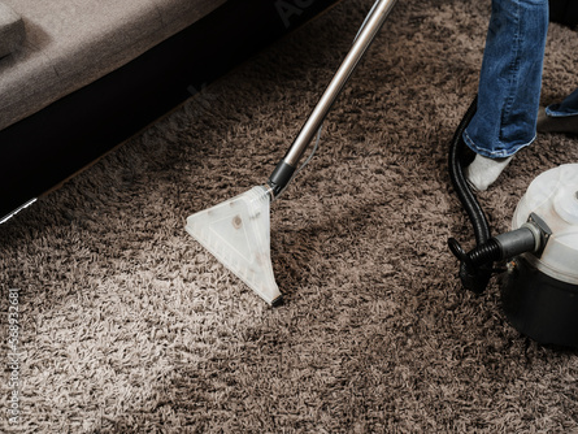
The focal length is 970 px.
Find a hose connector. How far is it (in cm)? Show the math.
Location: (499, 251)
Opposite edges: (459, 273), (547, 226)
Apparent size = sqrt((547 - 459)**2 + (273 - 226)**2) = 100 px
Real size ~ 19.1 cm
Depth = focal length * real size / apparent size = 970 * 19.1 / 100 = 185.3 cm
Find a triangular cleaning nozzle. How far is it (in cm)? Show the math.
Location: (240, 239)
Opposite edges: (221, 203), (274, 304)
Apparent size = sqrt((274 - 221)**2 + (304 - 203)**2) = 114 px
Real size ~ 24.3 cm
Depth = focal length * real size / apparent size = 970 * 24.3 / 114 = 206.8 cm
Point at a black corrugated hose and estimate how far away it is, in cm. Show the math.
Location: (474, 213)
Opposite edges: (474, 99), (477, 291)
Apparent size = sqrt((477 - 474)**2 + (291 - 99)**2) = 192 px
Real size ~ 41.0 cm
Depth = focal length * real size / apparent size = 970 * 41.0 / 192 = 207.1 cm
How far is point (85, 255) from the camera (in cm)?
213.8
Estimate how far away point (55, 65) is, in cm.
203.3
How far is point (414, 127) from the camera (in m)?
2.456
